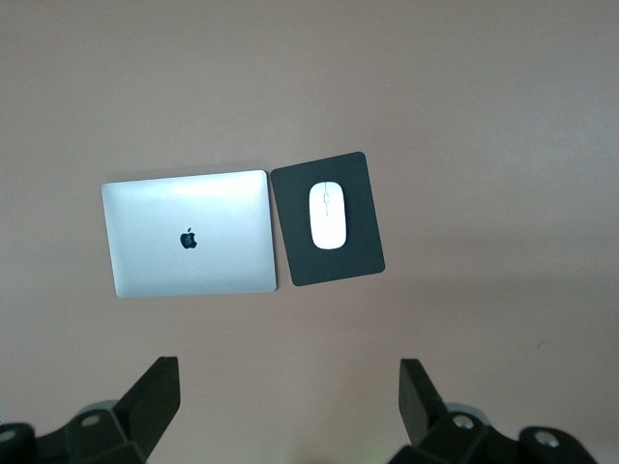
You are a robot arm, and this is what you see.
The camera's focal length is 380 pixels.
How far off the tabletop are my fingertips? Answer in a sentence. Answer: The drop is 489 mm.
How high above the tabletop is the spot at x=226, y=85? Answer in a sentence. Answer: It's 0 mm up.
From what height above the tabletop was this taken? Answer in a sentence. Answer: It's 642 mm up.
